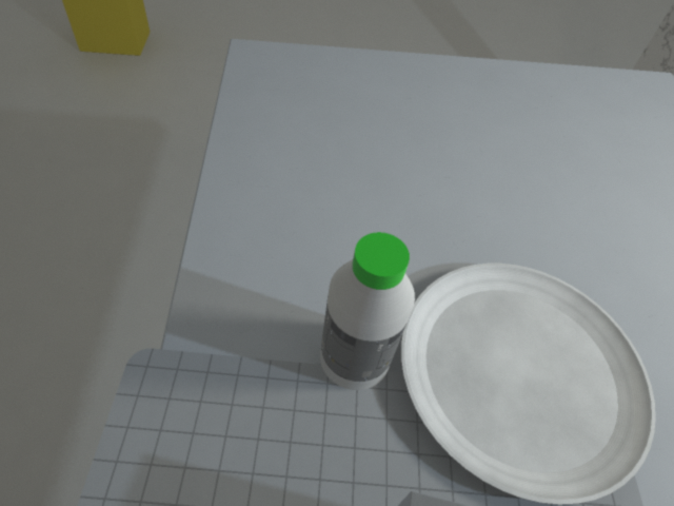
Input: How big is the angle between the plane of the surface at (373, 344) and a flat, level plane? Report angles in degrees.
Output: 90°
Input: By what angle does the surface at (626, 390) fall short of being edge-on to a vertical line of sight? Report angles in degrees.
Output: 64°
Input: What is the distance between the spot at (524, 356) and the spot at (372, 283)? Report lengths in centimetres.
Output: 17.8 cm
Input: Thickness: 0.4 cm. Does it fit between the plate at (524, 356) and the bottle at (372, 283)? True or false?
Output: true
